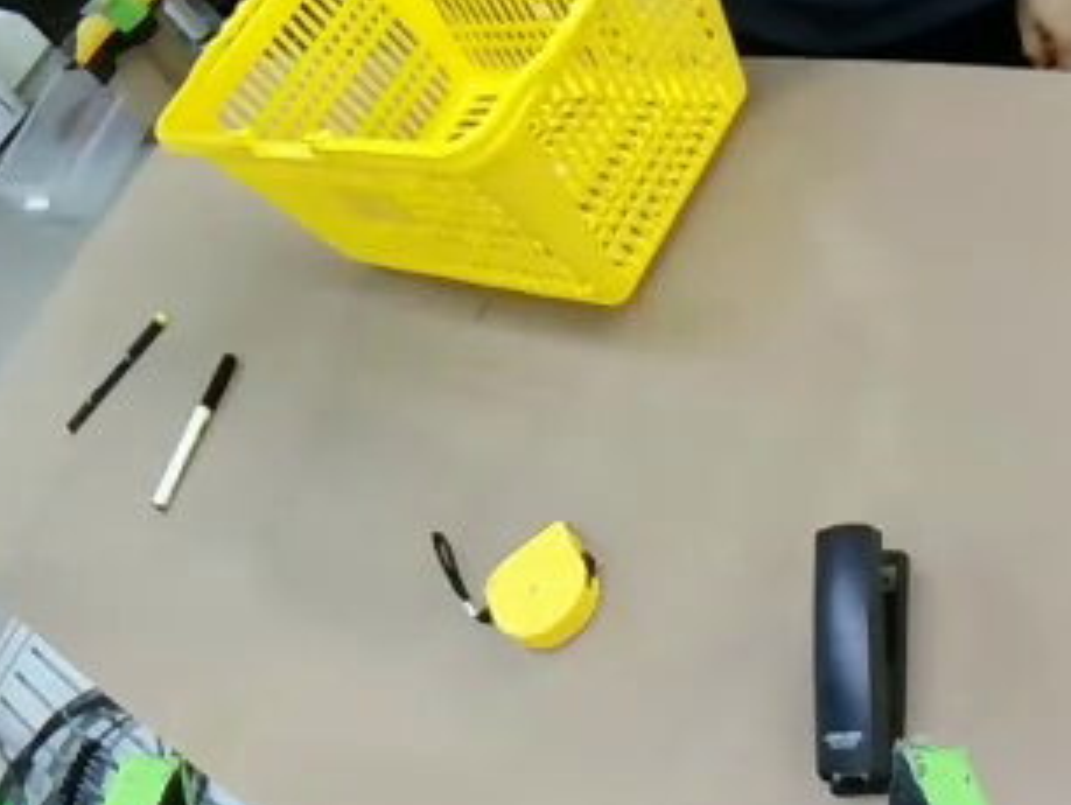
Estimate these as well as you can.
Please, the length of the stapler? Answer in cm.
11.8cm
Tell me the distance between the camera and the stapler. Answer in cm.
52.7cm
